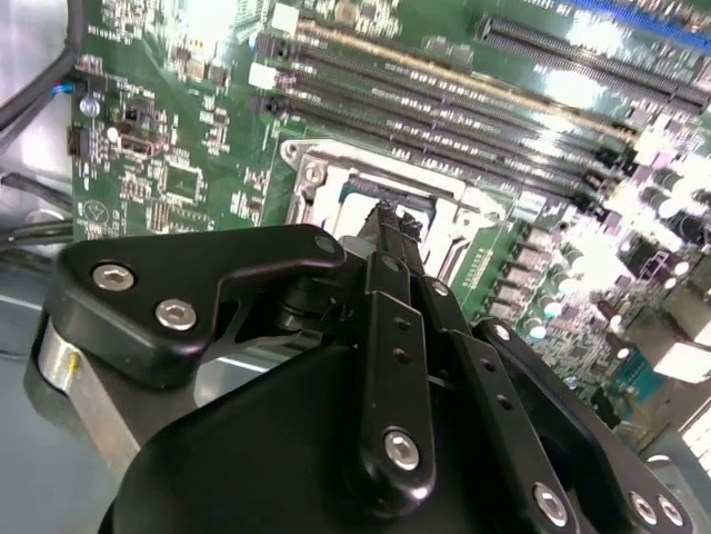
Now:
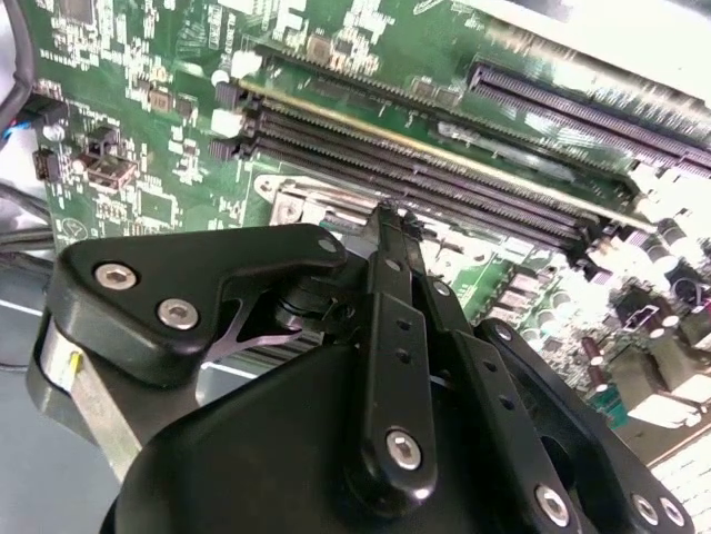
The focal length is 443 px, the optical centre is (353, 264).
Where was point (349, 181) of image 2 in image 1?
[372, 141]
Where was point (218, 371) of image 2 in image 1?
[229, 364]
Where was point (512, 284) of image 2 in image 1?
[528, 241]
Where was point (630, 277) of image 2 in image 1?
[637, 231]
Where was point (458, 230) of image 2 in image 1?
[474, 188]
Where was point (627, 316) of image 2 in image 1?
[639, 268]
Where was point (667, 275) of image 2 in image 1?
[671, 221]
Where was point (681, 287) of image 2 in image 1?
[687, 225]
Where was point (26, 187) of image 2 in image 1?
[48, 178]
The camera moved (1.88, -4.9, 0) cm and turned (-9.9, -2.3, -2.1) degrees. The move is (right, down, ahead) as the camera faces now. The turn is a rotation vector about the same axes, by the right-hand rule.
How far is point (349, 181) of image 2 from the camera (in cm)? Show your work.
In image 1: (372, 141)
Lens distortion: small
With the camera's turn undone = (372, 141) rotated by (9.9, 2.3, 2.1) degrees = (398, 54)
Parallax in y = 54 − 181 = -127 px
Pixels from centre = 54 − 264 = -210 px
Depth = (focal length × move down − pixels from centre × move ahead) / parallax = (443 × (-4.9) − (-210) × 0) / (-127) = (-2170.7 − 0) / (-127) = -2170.7 / (-127) = 17.1 cm
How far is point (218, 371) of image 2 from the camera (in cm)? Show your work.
In image 1: (229, 364)
Lens distortion: small
With the camera's turn undone = (229, 364) rotated by (9.9, 2.3, 2.1) degrees = (248, 281)
Parallax in y = 281 − 371 = -90 px
Pixels from centre = 281 − 264 = 17 px
Depth = (focal length × move down − pixels from centre × move ahead) / parallax = (443 × (-4.9) − 17 × 0) / (-90) = (-2170.7 − 0) / (-90) = -2170.7 / (-90) = 24.1 cm
